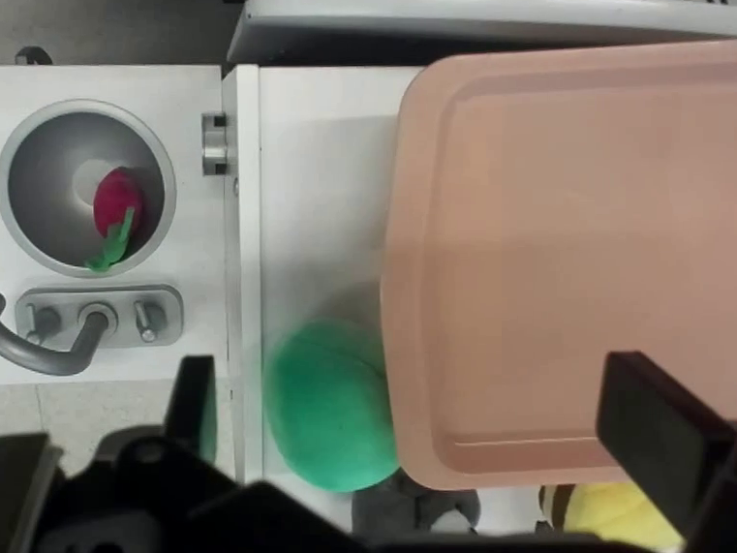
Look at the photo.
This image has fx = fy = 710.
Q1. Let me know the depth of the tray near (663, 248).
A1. 26.2cm, roughly.

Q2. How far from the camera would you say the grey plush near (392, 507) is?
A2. I'd estimate 30.7cm.

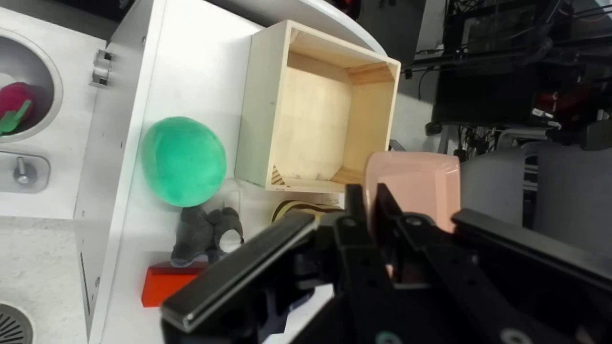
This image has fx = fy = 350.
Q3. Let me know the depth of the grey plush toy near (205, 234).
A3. 29.1cm, roughly.

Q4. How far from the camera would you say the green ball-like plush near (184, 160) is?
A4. I'd estimate 24.3cm.

